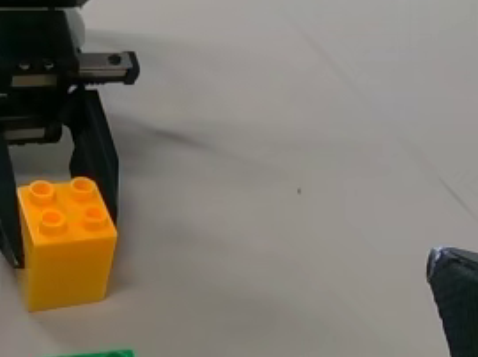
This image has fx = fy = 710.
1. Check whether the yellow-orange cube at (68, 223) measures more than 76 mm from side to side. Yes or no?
No.
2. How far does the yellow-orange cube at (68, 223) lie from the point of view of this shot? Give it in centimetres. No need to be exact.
That's 25 cm.
